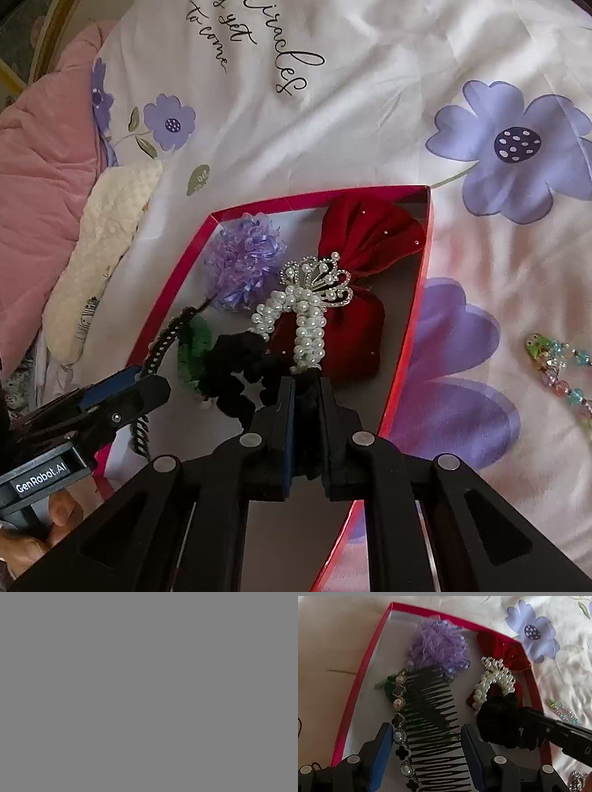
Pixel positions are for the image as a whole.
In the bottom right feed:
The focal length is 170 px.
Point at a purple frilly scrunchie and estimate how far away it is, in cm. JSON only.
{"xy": [438, 645], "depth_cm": 18.0}
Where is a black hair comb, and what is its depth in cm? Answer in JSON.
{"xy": [434, 734], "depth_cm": 12.9}
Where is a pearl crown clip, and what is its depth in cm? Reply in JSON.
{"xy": [495, 679], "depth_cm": 18.1}
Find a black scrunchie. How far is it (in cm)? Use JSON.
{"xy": [500, 718], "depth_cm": 14.5}
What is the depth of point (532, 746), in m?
0.139
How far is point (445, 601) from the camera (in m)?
0.255
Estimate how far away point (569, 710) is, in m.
0.222
